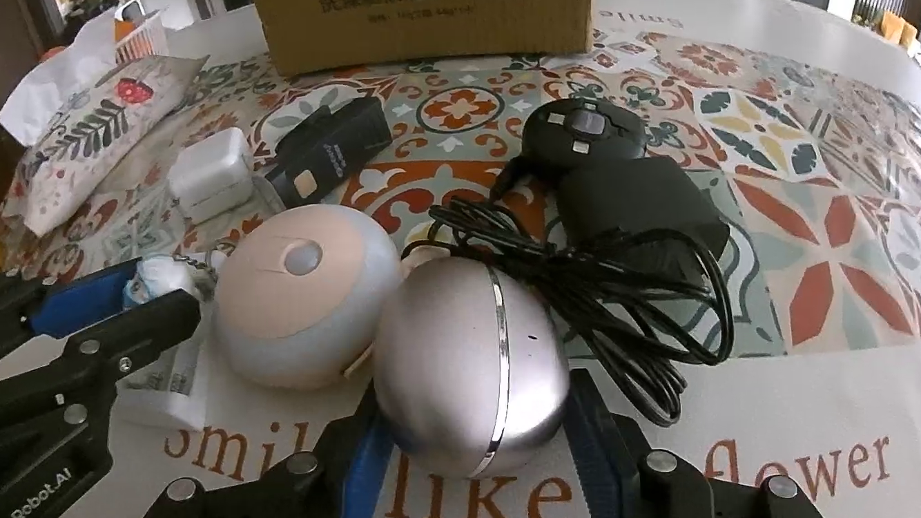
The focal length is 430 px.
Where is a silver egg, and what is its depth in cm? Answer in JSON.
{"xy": [471, 369], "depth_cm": 9.4}
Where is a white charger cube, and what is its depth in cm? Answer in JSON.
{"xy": [210, 175], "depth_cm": 17.6}
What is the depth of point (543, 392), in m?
0.095
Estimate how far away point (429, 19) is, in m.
0.244
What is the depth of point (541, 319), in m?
0.109
